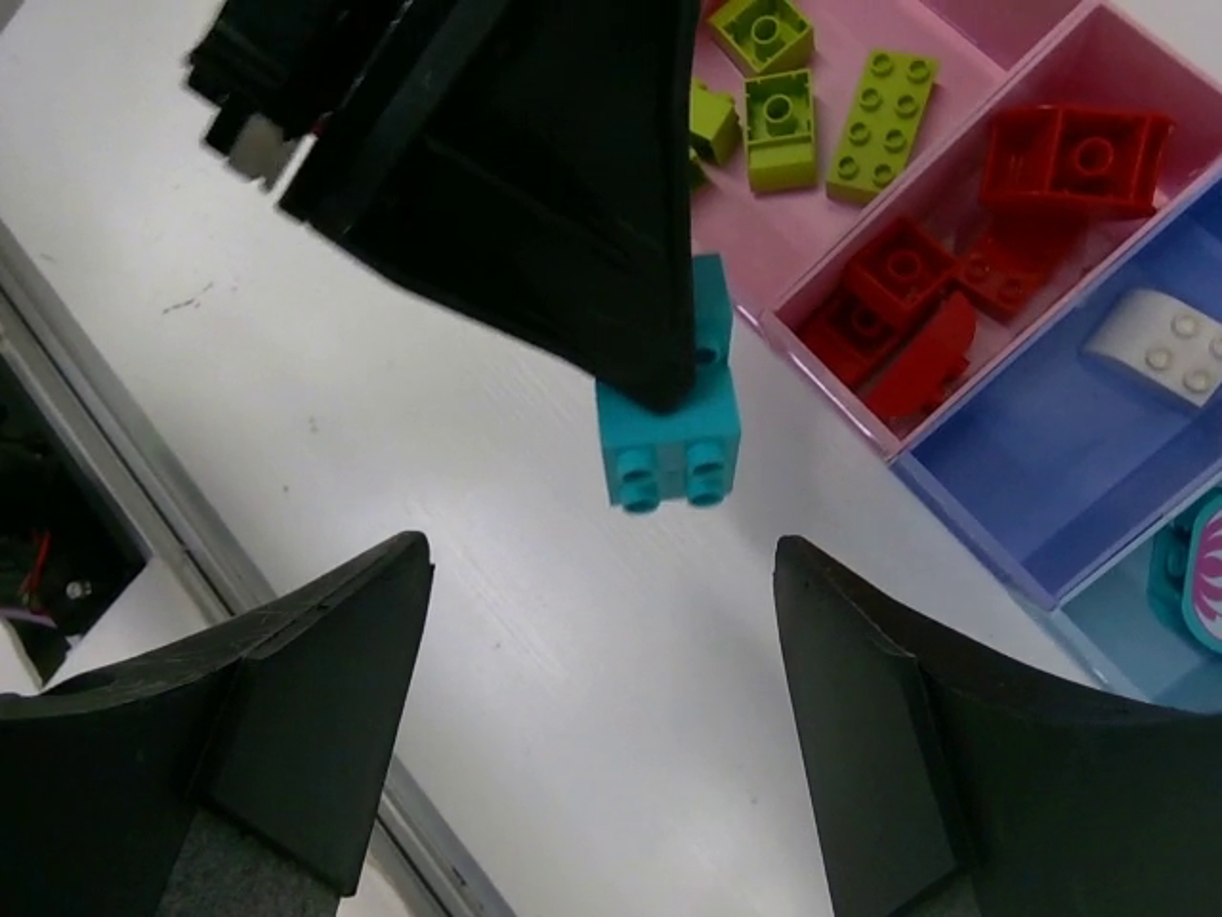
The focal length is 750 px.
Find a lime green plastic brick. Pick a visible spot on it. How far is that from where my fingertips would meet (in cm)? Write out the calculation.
Where the fingertips would meet: pixel (598, 549), depth ≈ 14.9 cm
Lime green plastic brick: pixel (871, 157), depth ≈ 33.2 cm
Forward = object depth − fingertip depth = 33.2 − 14.9 = 18.3 cm
Right of the fingertips ≈ 11.5 cm
Down from the fingertips ≈ -15.1 cm
Distance = √(forward² + right² + down²) = √(18.3² + 11.5² + (-15.1)²) = 26.4 cm
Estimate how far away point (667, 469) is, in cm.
17.4
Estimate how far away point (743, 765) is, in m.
0.354
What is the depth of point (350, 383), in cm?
42.5
